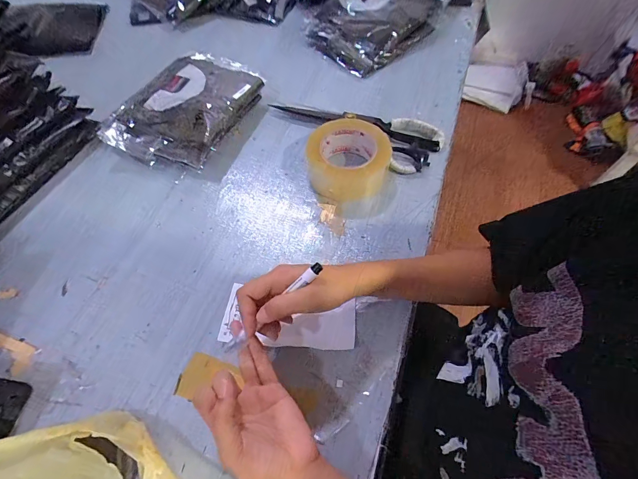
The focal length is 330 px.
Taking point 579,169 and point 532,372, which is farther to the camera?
point 579,169

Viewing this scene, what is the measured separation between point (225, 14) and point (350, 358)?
79.1 centimetres

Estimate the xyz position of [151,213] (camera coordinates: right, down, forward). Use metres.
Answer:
(-0.248, -0.038, 0.487)

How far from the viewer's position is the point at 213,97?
52.2 centimetres

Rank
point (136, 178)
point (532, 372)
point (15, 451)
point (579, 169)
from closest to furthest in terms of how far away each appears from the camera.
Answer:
point (532, 372) < point (15, 451) < point (136, 178) < point (579, 169)

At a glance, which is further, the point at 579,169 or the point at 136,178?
the point at 579,169

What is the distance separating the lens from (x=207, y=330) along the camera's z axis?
39.6 centimetres

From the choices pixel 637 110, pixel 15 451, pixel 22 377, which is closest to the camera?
pixel 15 451

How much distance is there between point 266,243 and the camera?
453mm

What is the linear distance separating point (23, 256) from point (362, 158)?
1.649ft

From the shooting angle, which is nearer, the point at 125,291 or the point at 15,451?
the point at 15,451

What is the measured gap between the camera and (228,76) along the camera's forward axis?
568 millimetres

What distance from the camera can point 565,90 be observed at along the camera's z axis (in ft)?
5.039

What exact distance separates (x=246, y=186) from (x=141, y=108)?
0.677 ft

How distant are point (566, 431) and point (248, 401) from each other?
0.241 meters

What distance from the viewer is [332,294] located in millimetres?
313

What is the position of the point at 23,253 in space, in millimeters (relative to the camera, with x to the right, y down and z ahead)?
(-408, 19, 455)

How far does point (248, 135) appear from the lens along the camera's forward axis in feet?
1.838

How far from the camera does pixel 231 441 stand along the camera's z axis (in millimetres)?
251

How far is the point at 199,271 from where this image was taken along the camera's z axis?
1.430ft

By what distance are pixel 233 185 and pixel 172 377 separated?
0.275m

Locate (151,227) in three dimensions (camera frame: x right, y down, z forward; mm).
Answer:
(-240, -17, 473)

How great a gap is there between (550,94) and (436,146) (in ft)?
4.728
